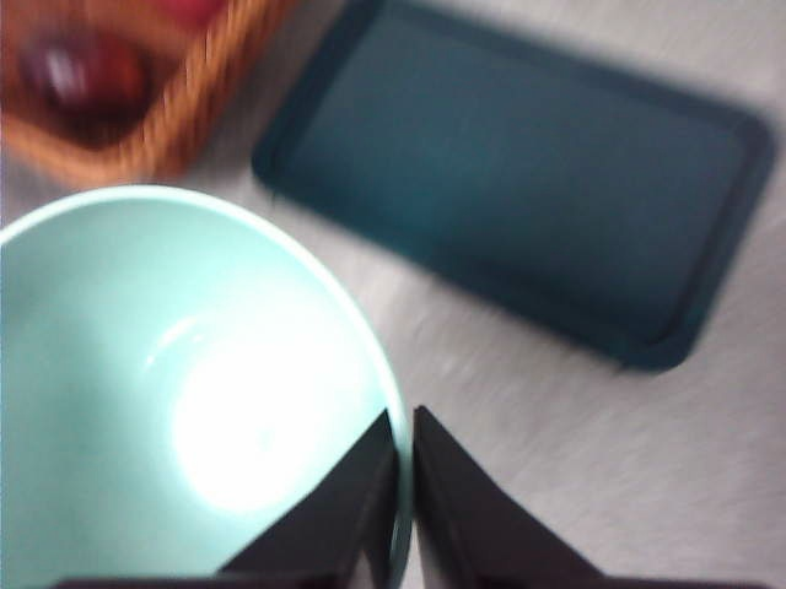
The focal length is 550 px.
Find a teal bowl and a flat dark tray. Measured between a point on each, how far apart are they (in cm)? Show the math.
Teal bowl: pixel (161, 392), depth ≈ 16.9 cm
Flat dark tray: pixel (516, 183), depth ≈ 31.0 cm
Gap across the image ≈ 16.5 cm
Depth gap = 31.0 - 16.9 = 14.1 cm
Total distance = √(gap across the image² + depth gap²) = √(16.5² + 14.1²) = 21.7 cm
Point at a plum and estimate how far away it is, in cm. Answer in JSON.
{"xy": [86, 73], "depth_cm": 31.6}
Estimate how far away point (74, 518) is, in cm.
15.6
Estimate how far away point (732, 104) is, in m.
0.301
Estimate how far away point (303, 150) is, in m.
0.339
